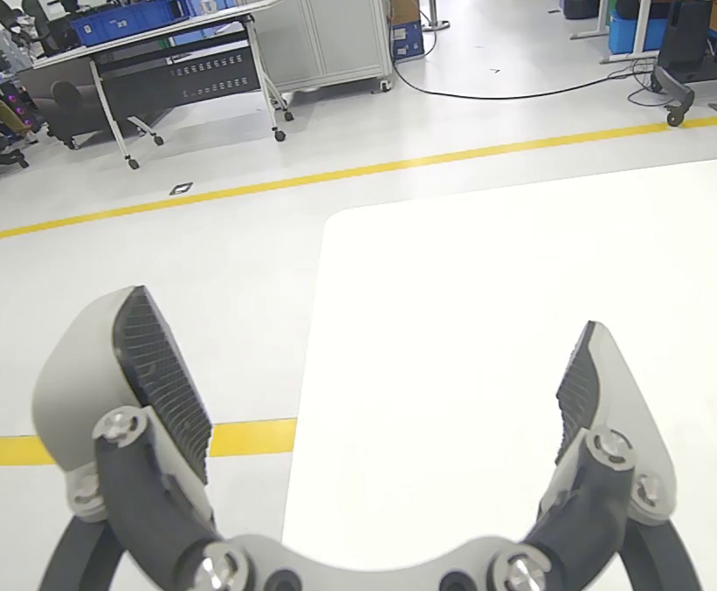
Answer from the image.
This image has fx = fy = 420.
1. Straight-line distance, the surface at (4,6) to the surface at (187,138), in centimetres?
~191.8 centimetres
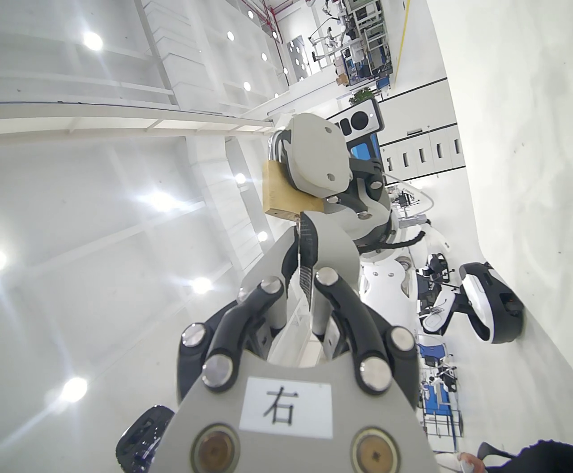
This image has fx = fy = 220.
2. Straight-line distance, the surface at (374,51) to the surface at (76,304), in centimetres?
~675.5 centimetres
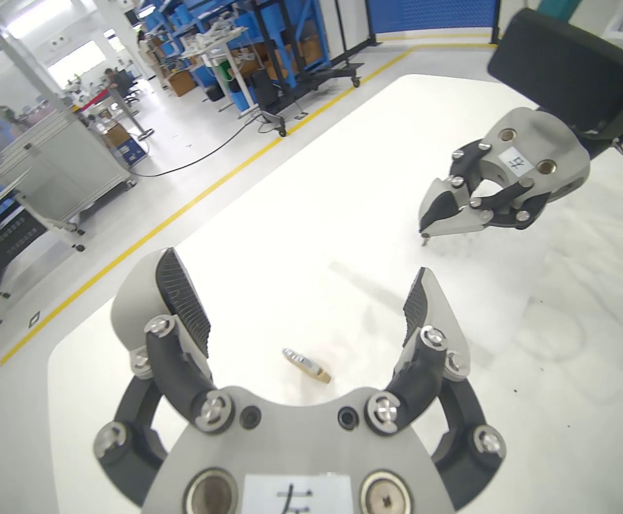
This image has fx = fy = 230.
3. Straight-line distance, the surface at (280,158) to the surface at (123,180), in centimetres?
~197.1 centimetres
